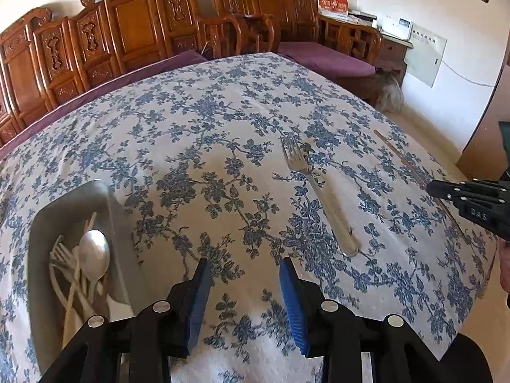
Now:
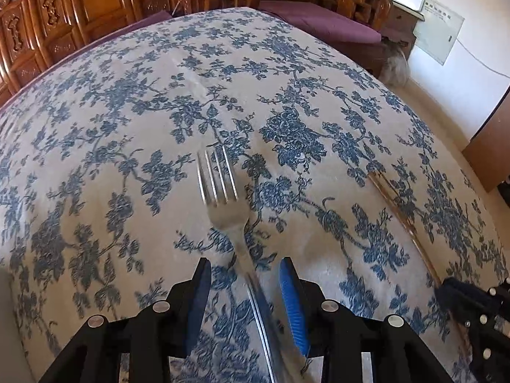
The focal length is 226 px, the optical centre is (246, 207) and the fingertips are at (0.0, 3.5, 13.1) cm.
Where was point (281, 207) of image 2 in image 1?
[323, 164]
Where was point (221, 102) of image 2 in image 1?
[279, 118]
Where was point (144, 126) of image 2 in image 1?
[235, 127]
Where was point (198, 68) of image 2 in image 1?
[257, 98]
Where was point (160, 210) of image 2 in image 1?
[261, 164]
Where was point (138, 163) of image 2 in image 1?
[239, 144]
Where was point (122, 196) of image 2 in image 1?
[234, 159]
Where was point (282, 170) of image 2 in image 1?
[320, 149]
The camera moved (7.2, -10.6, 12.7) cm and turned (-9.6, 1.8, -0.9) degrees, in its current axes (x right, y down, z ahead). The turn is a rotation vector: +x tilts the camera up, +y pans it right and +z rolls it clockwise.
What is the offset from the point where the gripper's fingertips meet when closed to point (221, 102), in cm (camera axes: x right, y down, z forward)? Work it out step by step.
Match in image 1: (279, 118)
Lens distortion: too large to triangulate
Depth by eye: about 20.3 cm
Right of the camera: about -2.4 cm
Down from the camera: about -10.3 cm
From the fingertips = (right, down, depth) - fingertips = (-2.4, -10.3, 20.3) - (0.0, 3.5, 13.1) = (-2.4, -13.8, 7.2) cm
Between the fingers? no
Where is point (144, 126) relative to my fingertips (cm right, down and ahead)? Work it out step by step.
Match in image 1: (235, 127)
Lens distortion: too large to triangulate
Depth by eye: about 19.0 cm
Right of the camera: about -9.7 cm
Down from the camera: about -7.8 cm
From the fingertips = (right, down, depth) - fingertips = (-9.7, -7.8, 19.0) - (0.0, 3.5, 13.1) = (-9.7, -11.3, 5.9) cm
Between the fingers? no
